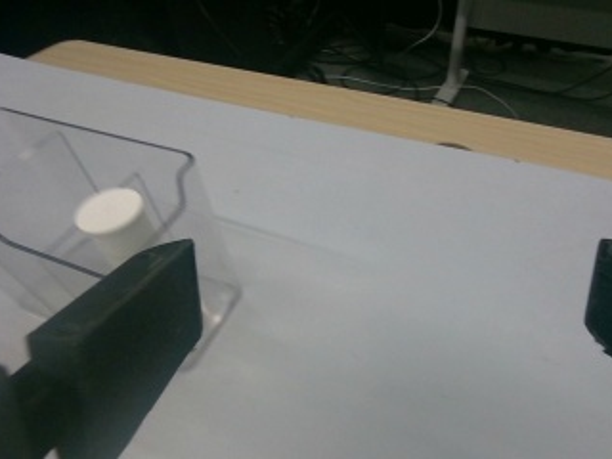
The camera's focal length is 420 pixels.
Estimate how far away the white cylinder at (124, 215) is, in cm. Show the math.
Actual size ≈ 2.5 cm
Opposite edges: (96, 241), (143, 199)
Apparent size = sqrt((143 - 96)^2 + (241 - 199)^2) = 63 px
Depth = focal length * actual size / apparent size = 420 * 2.5 / 63 = 16.7 cm
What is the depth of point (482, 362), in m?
0.218
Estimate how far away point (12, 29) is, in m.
1.021
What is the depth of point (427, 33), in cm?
186.7
